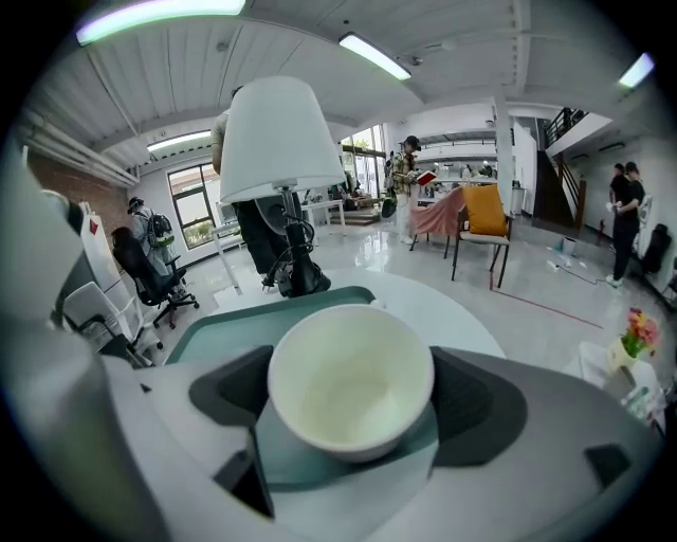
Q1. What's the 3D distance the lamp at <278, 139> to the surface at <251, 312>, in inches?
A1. Around 11 inches

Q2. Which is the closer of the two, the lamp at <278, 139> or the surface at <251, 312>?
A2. The lamp at <278, 139>

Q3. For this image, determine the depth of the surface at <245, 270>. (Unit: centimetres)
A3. Around 239 centimetres

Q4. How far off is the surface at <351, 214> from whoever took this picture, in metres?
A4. Around 4.70 metres

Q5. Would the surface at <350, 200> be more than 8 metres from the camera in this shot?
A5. No

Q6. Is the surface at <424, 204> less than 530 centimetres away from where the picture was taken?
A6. Yes

